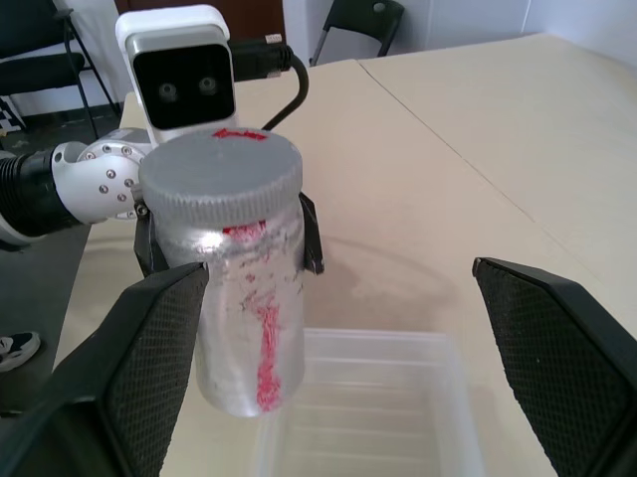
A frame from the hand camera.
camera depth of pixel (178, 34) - 16 centimeters.
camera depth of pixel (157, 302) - 7 centimeters.
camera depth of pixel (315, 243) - 14 centimeters.
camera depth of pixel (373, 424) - 22 centimeters.
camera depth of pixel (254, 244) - 12 centimeters.
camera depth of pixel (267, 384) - 15 centimeters.
